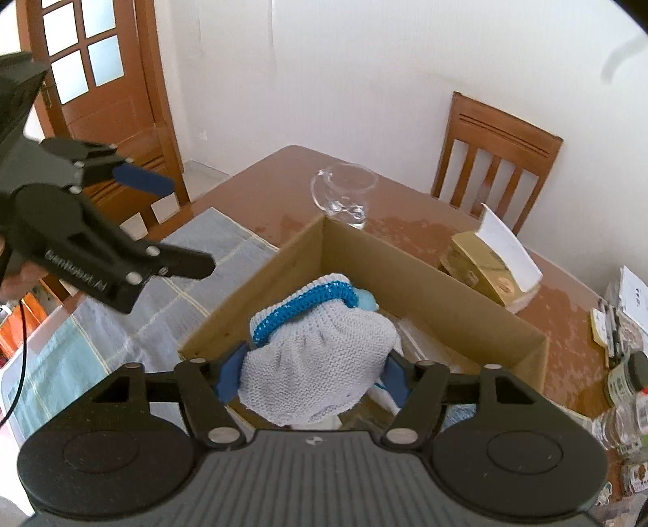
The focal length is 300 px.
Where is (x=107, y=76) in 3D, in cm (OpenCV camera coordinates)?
(-121.4, -119.1, 115.4)

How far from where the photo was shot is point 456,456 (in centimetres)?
4.6

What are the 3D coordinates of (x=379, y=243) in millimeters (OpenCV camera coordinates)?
(67, -36, 298)

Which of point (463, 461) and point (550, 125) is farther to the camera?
point (550, 125)

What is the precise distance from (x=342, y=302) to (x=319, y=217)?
0.204 metres

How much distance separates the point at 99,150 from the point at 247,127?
1.385 meters

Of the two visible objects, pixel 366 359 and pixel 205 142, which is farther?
pixel 205 142

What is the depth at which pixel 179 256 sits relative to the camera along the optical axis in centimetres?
15.9

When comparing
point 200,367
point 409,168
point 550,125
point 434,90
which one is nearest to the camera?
point 200,367

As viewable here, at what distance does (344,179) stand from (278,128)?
1.030 m

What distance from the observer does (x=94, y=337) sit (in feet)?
1.059

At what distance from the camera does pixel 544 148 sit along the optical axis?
639 mm

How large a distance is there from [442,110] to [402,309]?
813 millimetres

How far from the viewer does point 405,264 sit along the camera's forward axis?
294 mm

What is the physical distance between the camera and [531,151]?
26.35 inches

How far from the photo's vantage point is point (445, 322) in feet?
1.013

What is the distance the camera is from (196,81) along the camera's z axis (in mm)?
1337

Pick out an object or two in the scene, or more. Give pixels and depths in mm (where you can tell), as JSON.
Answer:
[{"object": "open cardboard box", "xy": [409, 259], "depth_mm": 288}, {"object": "blue band", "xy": [297, 307]}]
